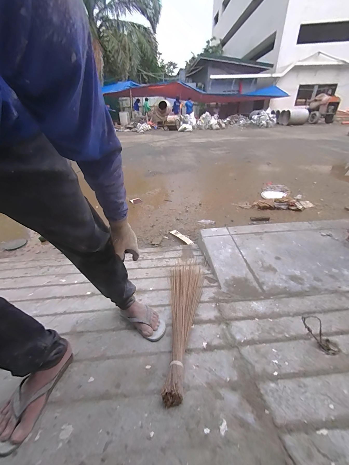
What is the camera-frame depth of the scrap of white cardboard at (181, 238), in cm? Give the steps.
Opposite edges: (171, 230), (193, 244)
Real span across the line of sight ≈ 22.2 cm
Apparent span = sqrt((193 - 171)^2 + (244 - 230)^2) = 26 px
Focal length ≈ 200 px
Depth = focal length * real span / apparent span = 200 * 22.2 / 26 = 170.8 cm
